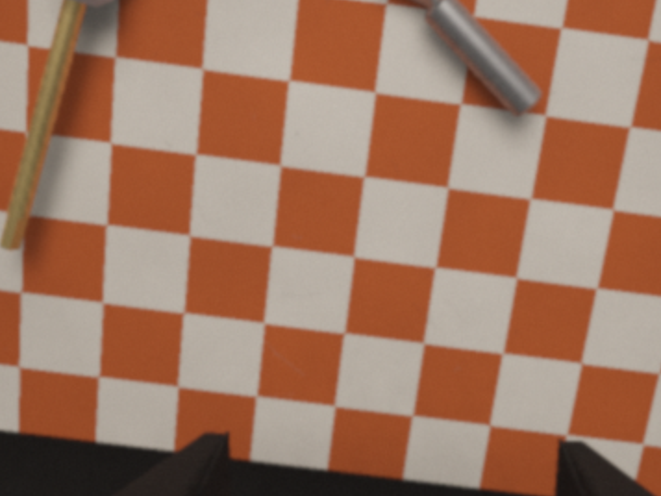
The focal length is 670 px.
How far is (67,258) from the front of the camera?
8.32 inches

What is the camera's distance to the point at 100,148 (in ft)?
0.66

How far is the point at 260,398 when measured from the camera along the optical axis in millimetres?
219

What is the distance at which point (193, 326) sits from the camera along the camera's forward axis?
0.21 metres

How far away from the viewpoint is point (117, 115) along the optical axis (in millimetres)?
197

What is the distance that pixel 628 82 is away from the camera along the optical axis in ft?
0.59

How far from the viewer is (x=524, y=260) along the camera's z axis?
0.20 meters
